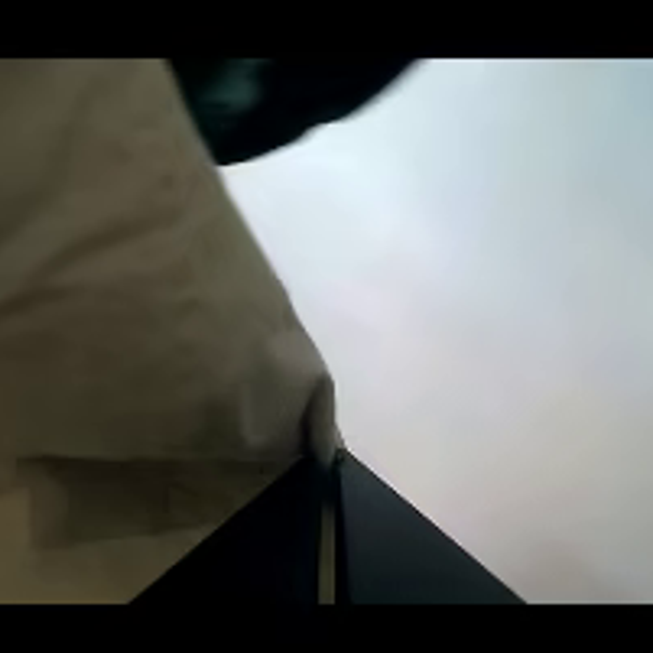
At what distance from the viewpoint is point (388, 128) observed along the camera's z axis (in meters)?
0.233

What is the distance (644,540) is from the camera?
239 mm

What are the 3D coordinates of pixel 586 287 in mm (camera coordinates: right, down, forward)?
(79, -12, 241)

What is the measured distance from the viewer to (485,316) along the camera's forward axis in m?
0.236

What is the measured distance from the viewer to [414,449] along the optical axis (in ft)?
0.755

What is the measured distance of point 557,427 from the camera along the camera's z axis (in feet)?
0.774

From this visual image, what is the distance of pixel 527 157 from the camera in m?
0.240

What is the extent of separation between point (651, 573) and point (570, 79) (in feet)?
0.501

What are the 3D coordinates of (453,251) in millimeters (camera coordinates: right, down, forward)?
(38, -22, 236)

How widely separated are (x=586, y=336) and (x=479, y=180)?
58mm

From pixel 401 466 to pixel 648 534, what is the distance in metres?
0.080

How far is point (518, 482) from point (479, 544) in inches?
0.85

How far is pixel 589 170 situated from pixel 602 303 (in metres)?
0.041

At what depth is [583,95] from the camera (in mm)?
243

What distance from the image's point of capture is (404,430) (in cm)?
23.0

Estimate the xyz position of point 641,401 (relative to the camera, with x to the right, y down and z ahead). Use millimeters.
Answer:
(96, 23, 240)

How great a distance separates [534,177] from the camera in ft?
0.787

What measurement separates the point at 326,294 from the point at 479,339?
1.89 inches
